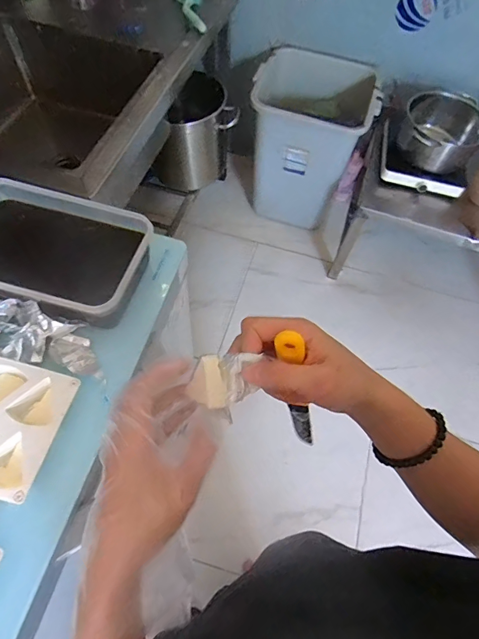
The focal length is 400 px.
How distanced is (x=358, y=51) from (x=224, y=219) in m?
0.761

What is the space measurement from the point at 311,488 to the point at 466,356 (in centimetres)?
75.3

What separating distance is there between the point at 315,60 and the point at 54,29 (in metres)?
0.846

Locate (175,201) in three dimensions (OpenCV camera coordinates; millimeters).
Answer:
(-241, -446, 1508)

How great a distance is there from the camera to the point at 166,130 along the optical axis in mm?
1235

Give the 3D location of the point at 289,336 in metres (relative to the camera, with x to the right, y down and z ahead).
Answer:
(0.034, 0.012, 0.272)

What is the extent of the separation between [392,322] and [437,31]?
0.979m

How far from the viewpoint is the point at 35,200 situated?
574mm

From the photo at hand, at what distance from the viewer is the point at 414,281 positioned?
158.2 centimetres

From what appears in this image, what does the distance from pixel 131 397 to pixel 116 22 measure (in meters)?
1.456

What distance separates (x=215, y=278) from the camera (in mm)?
1517

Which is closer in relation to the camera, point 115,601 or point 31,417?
point 115,601

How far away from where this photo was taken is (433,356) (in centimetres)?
147.1

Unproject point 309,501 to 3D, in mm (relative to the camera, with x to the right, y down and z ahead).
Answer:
(210, 545, 1198)

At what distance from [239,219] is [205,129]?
39.8 cm

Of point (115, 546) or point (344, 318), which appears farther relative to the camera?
point (344, 318)

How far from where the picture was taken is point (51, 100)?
1.260 metres

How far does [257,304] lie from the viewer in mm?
1517

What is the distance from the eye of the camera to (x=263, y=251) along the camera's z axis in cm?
158.0

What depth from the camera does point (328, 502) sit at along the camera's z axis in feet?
3.931

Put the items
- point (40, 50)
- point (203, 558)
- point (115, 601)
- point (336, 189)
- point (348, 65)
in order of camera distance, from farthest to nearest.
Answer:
1. point (336, 189)
2. point (348, 65)
3. point (40, 50)
4. point (203, 558)
5. point (115, 601)

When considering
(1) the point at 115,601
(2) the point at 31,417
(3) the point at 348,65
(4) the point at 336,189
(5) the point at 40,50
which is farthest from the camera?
(4) the point at 336,189

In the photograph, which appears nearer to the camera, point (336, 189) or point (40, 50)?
point (40, 50)
